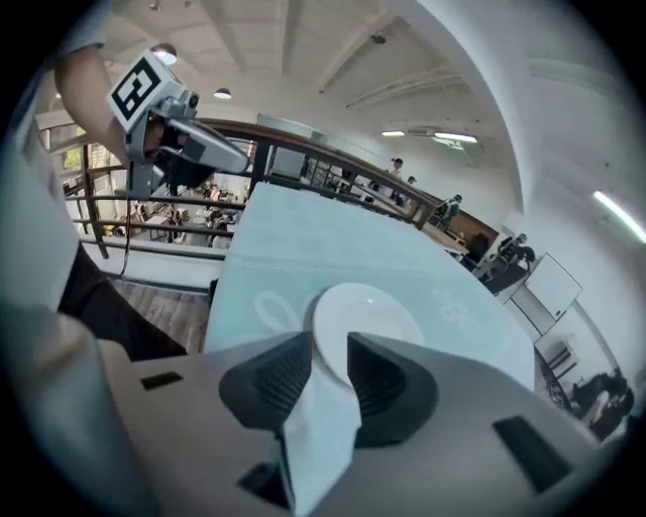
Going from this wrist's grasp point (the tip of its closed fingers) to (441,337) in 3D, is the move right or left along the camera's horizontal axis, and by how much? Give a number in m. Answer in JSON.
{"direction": "right", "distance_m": 0.192}

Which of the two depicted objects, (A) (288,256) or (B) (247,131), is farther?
(B) (247,131)

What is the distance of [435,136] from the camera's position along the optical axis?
9.270 feet

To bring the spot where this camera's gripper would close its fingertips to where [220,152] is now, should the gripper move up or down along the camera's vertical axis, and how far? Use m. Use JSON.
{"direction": "up", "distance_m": 0.168}

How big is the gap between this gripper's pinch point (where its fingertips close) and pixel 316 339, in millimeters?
51

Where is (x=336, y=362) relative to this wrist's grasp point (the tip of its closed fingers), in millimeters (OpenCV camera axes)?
(14, 49, 24)

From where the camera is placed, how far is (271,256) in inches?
8.98

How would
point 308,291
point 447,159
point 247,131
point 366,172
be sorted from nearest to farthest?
point 308,291 < point 247,131 < point 366,172 < point 447,159

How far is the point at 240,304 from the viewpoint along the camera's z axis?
0.483 ft

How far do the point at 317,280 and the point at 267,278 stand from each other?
71mm

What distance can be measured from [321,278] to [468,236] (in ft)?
16.167

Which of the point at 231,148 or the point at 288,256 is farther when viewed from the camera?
the point at 288,256

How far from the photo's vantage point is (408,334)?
180mm

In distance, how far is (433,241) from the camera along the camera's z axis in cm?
80.8

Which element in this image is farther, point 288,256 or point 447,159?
point 447,159

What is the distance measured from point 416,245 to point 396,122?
5.923 metres

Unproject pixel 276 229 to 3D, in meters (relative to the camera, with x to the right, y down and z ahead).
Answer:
(-0.110, -0.055, 0.301)

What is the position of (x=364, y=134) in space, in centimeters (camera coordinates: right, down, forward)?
(129.3, -446.9, 465.2)

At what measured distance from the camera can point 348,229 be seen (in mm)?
443

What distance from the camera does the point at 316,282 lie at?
0.219 metres

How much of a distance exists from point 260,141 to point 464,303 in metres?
0.971

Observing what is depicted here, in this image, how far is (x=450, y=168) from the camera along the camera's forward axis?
3536mm

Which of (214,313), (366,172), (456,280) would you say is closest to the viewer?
(214,313)

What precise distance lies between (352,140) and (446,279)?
612.8 cm

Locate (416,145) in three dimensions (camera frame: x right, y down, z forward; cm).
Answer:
(320.0, -408.9, 445.2)

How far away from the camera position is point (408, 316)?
208mm

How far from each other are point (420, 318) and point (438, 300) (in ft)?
0.373
